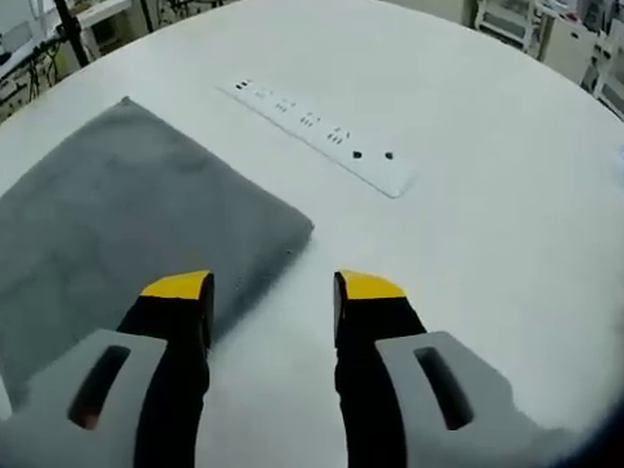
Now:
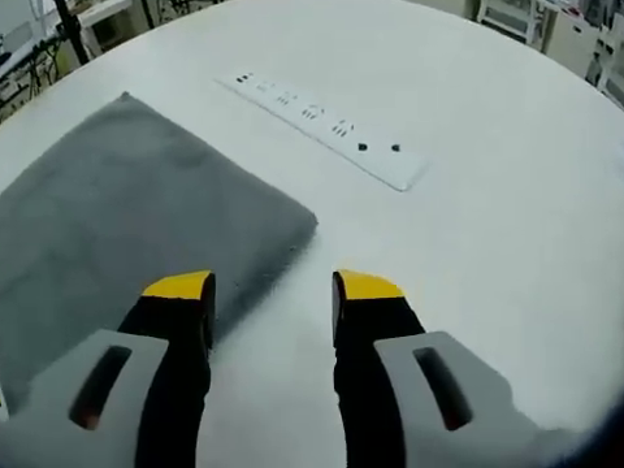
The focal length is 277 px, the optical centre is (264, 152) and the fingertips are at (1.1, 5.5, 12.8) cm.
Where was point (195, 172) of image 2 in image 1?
[196, 177]
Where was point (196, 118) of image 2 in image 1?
[197, 125]
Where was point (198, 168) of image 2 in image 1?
[198, 174]
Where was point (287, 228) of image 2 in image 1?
[285, 232]
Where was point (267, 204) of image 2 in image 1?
[265, 210]
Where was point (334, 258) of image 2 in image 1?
[331, 261]
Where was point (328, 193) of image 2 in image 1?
[324, 199]
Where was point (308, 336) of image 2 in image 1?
[305, 337]
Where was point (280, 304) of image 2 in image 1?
[277, 306]
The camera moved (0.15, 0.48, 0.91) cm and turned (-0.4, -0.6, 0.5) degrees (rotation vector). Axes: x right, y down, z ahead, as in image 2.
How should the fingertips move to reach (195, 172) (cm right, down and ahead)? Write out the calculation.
In image 1: (196, 177)
Lens distortion: small
With the camera's turn undone = (196, 177) rotated by (0.4, 0.6, -0.5) degrees = (199, 176)
Shift in x = 199 − 195 = 4 px, too small to triangulate
Depth by eye ≈ 26.9 cm
Right of the camera ≈ -6.9 cm
Down from the camera ≈ 1.9 cm
From the fingertips = (right, down, depth) − fingertips = (-6.9, 1.9, 26.9) − (1.1, 5.5, 12.8) = (-8.0, -3.6, 14.1) cm
Would closing now pinch that exact spot? no
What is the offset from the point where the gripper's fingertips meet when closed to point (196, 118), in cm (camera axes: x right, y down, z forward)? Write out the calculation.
In image 1: (197, 125)
Lens distortion: small
With the camera's turn undone = (197, 125) rotated by (0.4, 0.6, -0.5) degrees = (200, 124)
Shift in y = 124 − 118 = 6 px, too small to triangulate
Depth by eye ≈ 33.8 cm
Right of the camera ≈ -8.5 cm
Down from the camera ≈ -4.3 cm
From the fingertips = (right, down, depth) − fingertips = (-8.5, -4.3, 33.8) − (1.1, 5.5, 12.8) = (-9.6, -9.8, 21.0) cm
Would closing now pinch that exact spot? no
